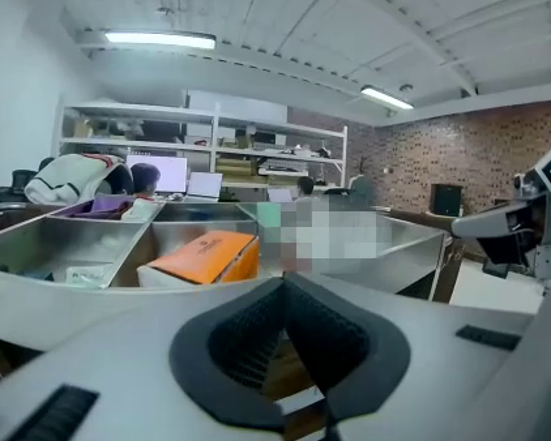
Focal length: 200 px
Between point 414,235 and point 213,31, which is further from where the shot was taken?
Point 213,31
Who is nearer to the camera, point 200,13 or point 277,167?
Point 200,13
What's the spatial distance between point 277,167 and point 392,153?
9.3 ft
